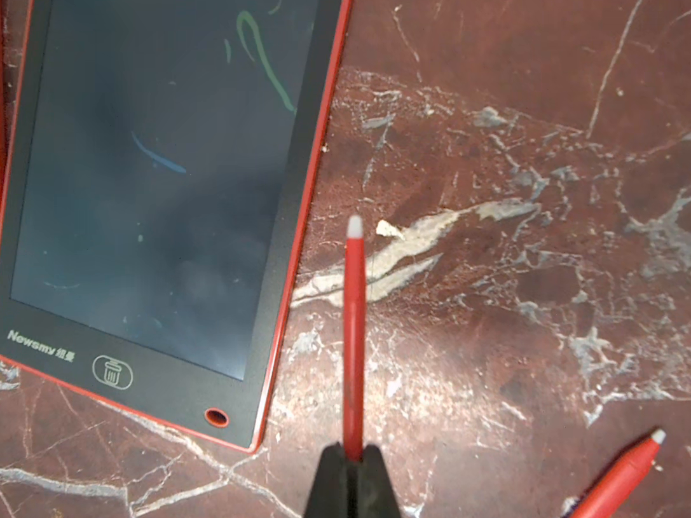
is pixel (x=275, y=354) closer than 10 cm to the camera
no
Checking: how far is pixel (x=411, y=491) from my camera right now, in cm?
I'd say 18.0 cm.
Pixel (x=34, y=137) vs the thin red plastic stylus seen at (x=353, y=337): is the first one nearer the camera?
no
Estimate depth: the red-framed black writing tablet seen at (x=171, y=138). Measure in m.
0.179 m.
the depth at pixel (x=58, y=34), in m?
It's roughly 0.184 m from the lens.
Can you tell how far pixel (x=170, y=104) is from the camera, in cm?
Close to 17.7 cm.
